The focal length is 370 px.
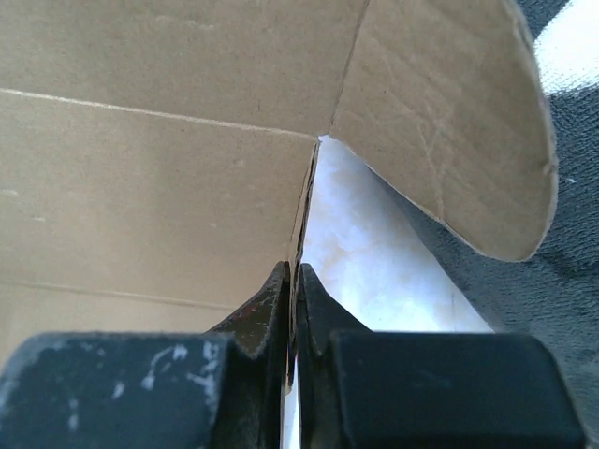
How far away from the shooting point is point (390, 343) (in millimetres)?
34

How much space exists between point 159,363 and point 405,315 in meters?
0.306

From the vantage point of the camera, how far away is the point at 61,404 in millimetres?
30

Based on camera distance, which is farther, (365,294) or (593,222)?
(365,294)

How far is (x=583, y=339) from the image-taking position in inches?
6.36

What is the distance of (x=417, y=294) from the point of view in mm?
316

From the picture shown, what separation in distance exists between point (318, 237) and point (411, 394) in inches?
11.78

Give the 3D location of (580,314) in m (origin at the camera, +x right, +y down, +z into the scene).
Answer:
(0.120, 0.037, 0.154)

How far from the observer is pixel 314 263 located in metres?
0.325

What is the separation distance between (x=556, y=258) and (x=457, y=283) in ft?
0.290

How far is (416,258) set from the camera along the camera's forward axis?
0.323 m

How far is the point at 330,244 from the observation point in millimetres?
328

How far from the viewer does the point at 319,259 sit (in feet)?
1.067

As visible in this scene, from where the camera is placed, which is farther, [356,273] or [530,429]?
[356,273]

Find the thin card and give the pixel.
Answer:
[159,168]

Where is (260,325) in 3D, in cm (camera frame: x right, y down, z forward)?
(-0.9, 2.3, 8.5)

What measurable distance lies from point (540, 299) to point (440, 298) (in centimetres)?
15.1

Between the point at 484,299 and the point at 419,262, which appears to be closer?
the point at 484,299
